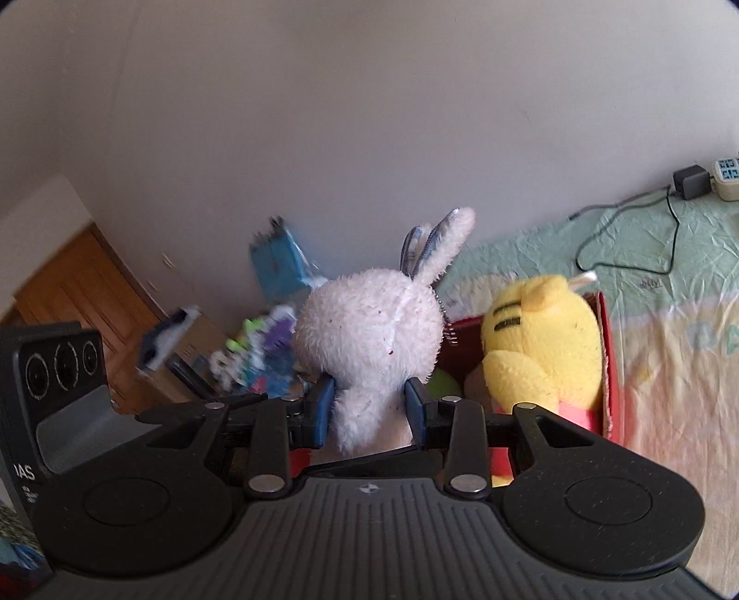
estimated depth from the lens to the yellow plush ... 16.7 centimetres
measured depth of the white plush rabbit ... 12.7 centimetres
